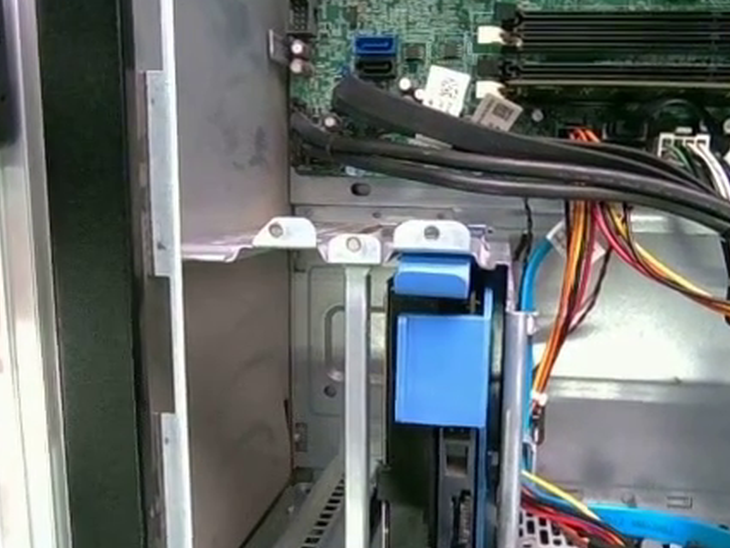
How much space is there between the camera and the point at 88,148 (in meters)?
0.150

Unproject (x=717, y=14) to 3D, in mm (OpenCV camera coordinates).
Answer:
(138, -102, 258)

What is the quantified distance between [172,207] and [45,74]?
0.037m

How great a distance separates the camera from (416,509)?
0.547ft

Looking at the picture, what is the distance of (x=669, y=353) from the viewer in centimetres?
29.6

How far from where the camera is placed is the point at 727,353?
0.291 metres

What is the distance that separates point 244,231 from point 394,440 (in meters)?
0.126

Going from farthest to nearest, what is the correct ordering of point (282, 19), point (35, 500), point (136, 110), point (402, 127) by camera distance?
point (35, 500) > point (282, 19) > point (402, 127) > point (136, 110)

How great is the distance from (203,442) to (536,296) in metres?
0.159

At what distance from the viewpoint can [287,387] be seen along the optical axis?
318mm

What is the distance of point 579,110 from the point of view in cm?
26.8

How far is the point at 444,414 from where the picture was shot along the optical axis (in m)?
0.158

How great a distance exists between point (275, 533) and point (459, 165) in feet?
0.529

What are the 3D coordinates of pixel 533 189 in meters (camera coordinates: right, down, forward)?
(0.054, -0.027, 0.216)

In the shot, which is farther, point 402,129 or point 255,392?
point 255,392

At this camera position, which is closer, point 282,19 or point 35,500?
point 282,19

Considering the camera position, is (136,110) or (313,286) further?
(313,286)

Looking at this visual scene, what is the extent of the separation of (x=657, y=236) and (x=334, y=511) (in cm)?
18.2

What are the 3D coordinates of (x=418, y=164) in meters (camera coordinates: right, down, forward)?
(0.018, -0.036, 0.226)

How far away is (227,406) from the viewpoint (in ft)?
0.806

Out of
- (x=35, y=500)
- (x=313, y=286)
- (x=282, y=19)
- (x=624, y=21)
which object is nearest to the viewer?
(x=624, y=21)

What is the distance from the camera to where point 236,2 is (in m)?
0.249

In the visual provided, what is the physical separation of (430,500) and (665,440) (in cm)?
18.4
